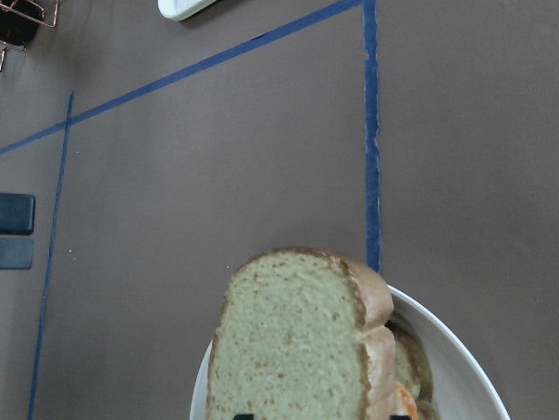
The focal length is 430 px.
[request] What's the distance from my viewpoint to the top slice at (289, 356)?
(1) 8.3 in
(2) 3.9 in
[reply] 1
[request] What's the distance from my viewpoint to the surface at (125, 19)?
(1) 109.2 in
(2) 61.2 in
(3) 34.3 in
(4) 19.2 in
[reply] 4
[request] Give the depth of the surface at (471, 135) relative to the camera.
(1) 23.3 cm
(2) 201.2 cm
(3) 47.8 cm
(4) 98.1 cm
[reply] 1
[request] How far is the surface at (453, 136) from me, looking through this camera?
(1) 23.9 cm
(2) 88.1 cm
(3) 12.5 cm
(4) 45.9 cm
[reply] 1
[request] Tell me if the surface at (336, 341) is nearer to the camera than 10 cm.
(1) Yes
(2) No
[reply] 2
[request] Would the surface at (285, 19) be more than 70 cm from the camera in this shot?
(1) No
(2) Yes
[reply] 1
